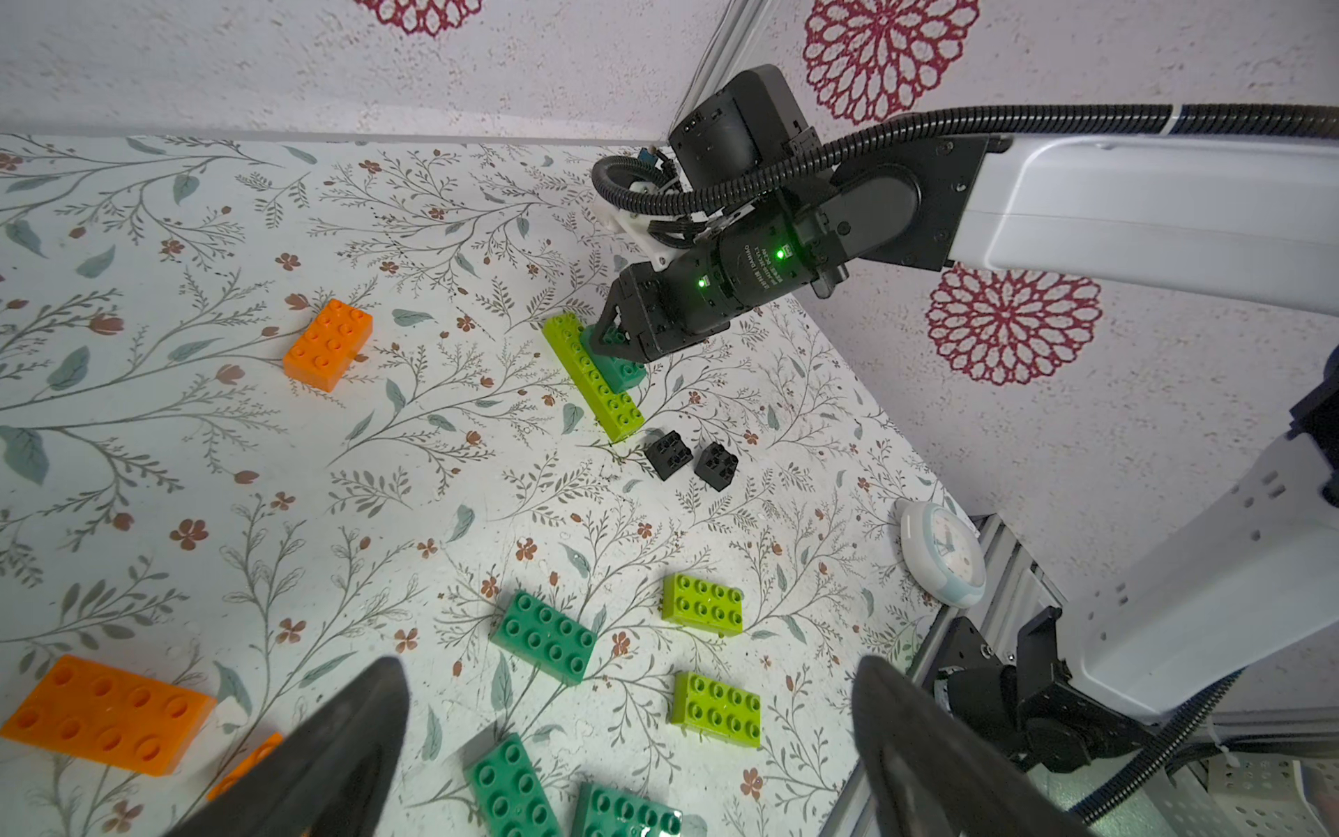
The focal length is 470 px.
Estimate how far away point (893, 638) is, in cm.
46.8
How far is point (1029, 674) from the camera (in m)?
0.369
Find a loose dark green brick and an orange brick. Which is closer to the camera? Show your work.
Loose dark green brick: at (542, 637), depth ≈ 30.7 cm
Orange brick: at (109, 713), depth ≈ 21.4 cm
Depths: 21.4 < 30.7
Closer: orange brick
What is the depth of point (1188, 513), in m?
0.514
